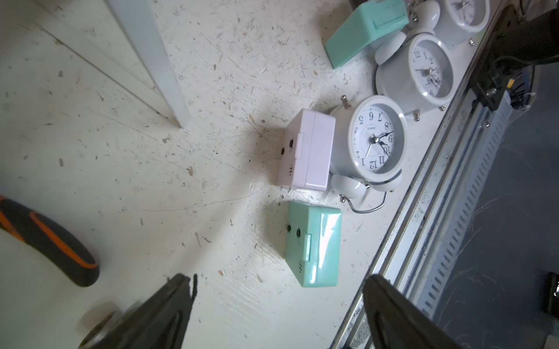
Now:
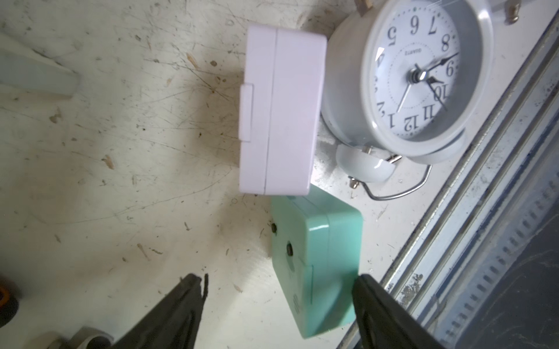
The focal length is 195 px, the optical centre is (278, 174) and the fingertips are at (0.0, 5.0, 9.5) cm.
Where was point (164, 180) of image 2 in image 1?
[223, 187]
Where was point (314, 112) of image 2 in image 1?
[329, 151]
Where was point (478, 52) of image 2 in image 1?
[402, 132]
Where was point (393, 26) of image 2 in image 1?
[361, 115]
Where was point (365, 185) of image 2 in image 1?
[349, 201]
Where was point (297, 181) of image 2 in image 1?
[320, 182]
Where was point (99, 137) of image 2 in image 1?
[189, 155]
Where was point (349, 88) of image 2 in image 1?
[341, 142]
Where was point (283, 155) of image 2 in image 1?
[314, 168]
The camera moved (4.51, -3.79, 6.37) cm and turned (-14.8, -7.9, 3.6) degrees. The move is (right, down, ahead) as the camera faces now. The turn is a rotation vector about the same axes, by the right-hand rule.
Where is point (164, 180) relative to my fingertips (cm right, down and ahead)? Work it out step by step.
Match in image 1: (223, 187)
Lens distortion: small
Without the rotation = (223, 187) rotated by (14.8, 7.9, -3.6) degrees = (250, 139)
Shift in x = 250 - 164 = 86 px
Pixels from centre = 250 - 278 = -28 px
Depth = (focal length * move right - pixels from centre * move ahead) / shift = (195 * 4.51 - (-28) * 6.37) / 86 = (879.45 - (-178.36)) / 86 = 1057.81 / 86 = 12.3 cm
Right of the camera = (x - centre x) * depth / focal length = (164 - 278) * 12.3 / 195 = -7.2 cm
Down from the camera = (y - centre y) * depth / focal length = (180 - 174) * 12.3 / 195 = 0.4 cm
From the fingertips = (right, down, depth) - fingertips = (-7.2, 0.4, 12.3) - (0.0, 5.0, 9.5) = (-7.2, -4.6, 2.8) cm
Between the fingers? no
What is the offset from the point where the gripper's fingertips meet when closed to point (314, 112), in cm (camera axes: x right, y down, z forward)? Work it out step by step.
Match in image 1: (329, 151)
Lens distortion: small
Without the rotation = (329, 151) rotated by (14.8, 7.9, -3.6) degrees = (361, 90)
Shift in x = 361 - 314 = 47 px
Pixels from centre = 361 - 278 = 83 px
Depth = (focal length * move right - pixels from centre * move ahead) / shift = (195 * 4.51 - 83 * 6.37) / 47 = (879.45 - 528.71) / 47 = 350.74 / 47 = 7.5 cm
Right of the camera: about 1.4 cm
Down from the camera: about -2.2 cm
From the fingertips = (right, down, depth) - fingertips = (1.4, -2.2, 7.5) - (0.0, 5.0, 9.5) = (1.4, -7.2, -2.0) cm
Between the fingers? no
